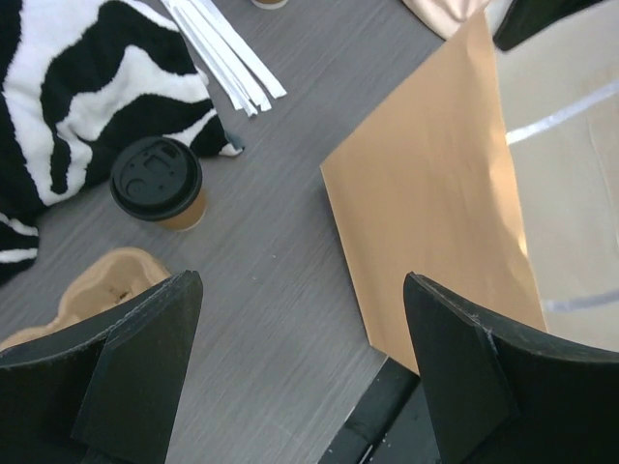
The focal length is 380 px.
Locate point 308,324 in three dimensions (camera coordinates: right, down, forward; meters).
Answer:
(-0.003, 0.102, 0.430)

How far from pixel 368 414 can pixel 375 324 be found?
0.340 ft

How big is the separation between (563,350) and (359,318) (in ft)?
1.213

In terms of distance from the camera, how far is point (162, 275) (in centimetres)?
37.4

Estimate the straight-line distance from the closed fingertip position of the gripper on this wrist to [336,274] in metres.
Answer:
0.302

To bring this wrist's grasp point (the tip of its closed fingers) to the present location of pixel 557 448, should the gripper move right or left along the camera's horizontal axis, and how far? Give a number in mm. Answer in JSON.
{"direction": "right", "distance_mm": 45}

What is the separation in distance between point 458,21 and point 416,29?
60 mm

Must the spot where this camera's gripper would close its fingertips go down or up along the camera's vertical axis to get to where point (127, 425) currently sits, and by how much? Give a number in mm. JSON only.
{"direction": "down", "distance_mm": 26}

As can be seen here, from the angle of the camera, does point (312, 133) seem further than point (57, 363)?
Yes

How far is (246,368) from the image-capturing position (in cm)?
41.4

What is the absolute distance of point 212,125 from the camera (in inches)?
18.28

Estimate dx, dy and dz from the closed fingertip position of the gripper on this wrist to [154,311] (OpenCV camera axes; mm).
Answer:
(-39, 3, -47)

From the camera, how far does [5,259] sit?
406 millimetres

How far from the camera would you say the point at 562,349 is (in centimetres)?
7.4

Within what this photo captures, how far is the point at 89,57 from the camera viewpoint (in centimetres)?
37.5

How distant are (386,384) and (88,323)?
1.268 ft

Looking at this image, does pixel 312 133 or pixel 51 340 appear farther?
pixel 312 133

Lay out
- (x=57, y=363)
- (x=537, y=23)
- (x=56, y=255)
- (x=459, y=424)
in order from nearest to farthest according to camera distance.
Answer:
1. (x=57, y=363)
2. (x=459, y=424)
3. (x=537, y=23)
4. (x=56, y=255)

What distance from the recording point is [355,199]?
353 mm

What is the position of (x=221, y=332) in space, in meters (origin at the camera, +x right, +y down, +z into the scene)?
(-0.099, 0.110, 0.424)

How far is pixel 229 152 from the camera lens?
46.6cm

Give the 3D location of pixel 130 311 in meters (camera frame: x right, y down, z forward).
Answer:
(-0.047, 0.020, 0.099)

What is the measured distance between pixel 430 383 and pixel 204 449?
1.170 feet

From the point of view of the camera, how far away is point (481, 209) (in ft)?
0.716

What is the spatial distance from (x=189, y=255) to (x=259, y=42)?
0.321m

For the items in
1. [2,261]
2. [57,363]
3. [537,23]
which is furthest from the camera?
[2,261]
